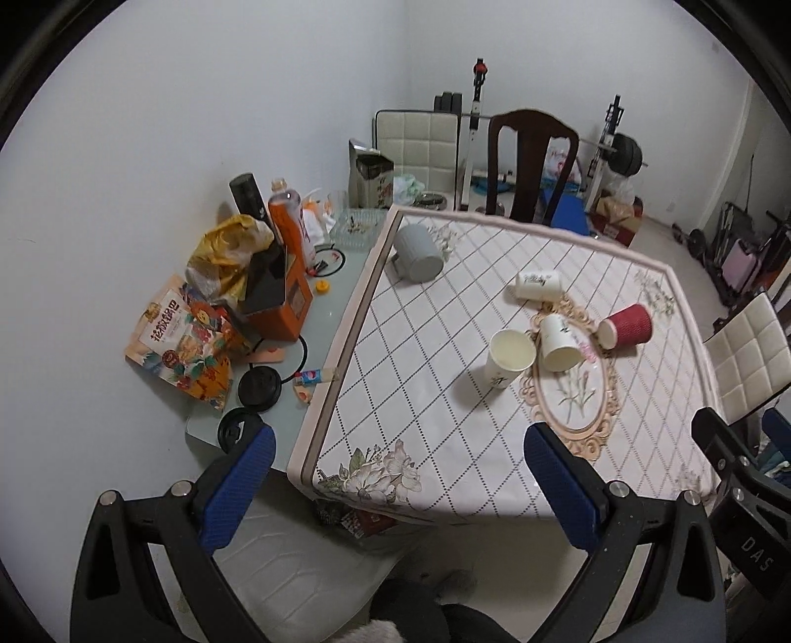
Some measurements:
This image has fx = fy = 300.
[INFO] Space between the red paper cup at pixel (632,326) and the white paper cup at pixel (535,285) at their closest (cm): 10.0 cm
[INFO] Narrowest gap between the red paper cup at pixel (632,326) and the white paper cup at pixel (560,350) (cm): 8.8 cm
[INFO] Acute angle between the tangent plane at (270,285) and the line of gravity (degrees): 88 deg
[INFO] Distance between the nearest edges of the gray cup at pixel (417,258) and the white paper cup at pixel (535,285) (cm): 15.0 cm
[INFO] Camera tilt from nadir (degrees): 37 deg
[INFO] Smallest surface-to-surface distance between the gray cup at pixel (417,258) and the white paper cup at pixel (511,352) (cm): 20.9 cm
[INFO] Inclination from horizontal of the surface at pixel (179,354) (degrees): 57 deg
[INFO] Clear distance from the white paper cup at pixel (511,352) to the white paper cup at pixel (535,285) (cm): 15.3 cm
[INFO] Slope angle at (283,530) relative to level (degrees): 47 deg
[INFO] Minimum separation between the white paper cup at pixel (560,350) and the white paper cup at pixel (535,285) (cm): 6.2 cm
